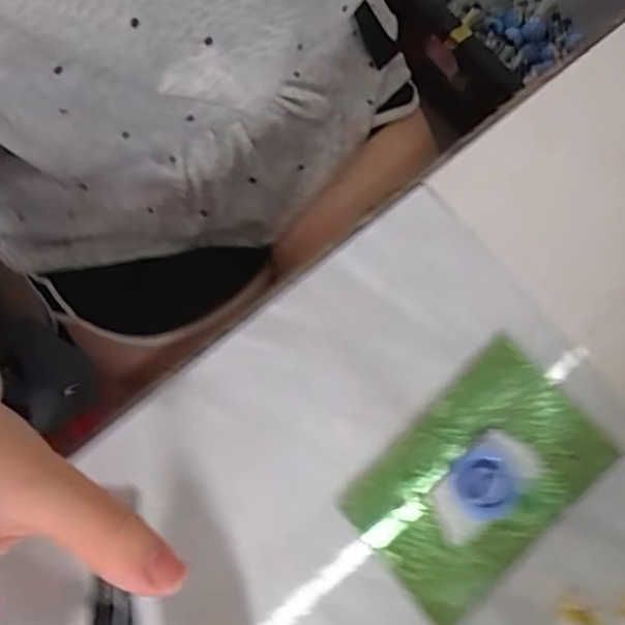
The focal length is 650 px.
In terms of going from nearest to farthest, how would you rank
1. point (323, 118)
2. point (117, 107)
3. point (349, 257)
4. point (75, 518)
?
point (75, 518)
point (349, 257)
point (117, 107)
point (323, 118)

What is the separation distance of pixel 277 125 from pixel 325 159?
0.039 meters

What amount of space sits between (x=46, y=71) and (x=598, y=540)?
31.7 cm

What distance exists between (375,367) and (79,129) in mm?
214

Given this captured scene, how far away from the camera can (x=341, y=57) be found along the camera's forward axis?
0.456 meters

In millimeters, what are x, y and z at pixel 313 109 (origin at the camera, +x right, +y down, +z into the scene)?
(0, -134, 426)

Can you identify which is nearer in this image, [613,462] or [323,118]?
[613,462]

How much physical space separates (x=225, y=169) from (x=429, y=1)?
491 millimetres

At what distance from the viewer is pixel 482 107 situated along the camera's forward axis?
2.659ft

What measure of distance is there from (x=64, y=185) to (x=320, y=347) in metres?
0.250

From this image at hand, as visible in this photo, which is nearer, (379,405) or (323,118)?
(379,405)

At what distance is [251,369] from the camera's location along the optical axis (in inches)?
10.79

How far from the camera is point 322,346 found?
279 mm

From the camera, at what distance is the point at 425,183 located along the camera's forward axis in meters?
0.296

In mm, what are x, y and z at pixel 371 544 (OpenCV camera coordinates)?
(24, 92, 258)

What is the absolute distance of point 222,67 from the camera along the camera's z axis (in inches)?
13.02

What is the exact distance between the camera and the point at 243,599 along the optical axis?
0.831 feet

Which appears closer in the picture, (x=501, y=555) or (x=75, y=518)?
(x=75, y=518)

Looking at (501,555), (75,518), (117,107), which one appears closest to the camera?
(75,518)

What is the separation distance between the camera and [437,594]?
0.255 m

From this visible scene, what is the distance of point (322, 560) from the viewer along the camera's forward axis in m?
0.258

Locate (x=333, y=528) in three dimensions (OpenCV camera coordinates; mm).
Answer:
(9, 87, 260)

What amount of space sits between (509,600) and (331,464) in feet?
0.288
